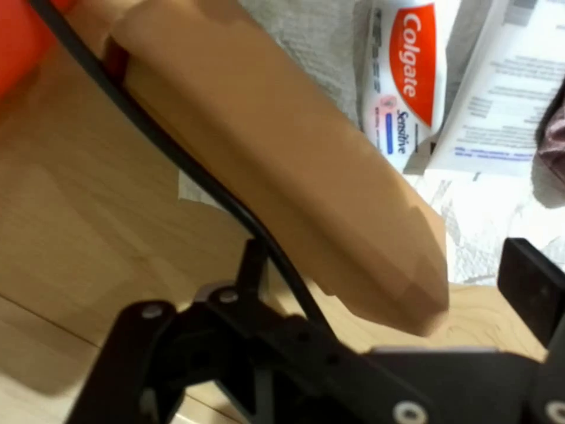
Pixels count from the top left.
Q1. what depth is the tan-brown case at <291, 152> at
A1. 157 mm.

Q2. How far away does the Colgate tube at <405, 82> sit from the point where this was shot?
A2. 191 mm.

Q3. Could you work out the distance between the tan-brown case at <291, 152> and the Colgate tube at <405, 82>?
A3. 72 mm.

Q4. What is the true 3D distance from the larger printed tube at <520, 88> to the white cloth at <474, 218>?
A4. 69 mm.

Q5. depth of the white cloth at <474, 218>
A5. 220 mm.

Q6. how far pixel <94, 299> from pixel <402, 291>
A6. 186 mm.

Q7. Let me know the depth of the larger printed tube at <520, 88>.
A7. 181 mm.

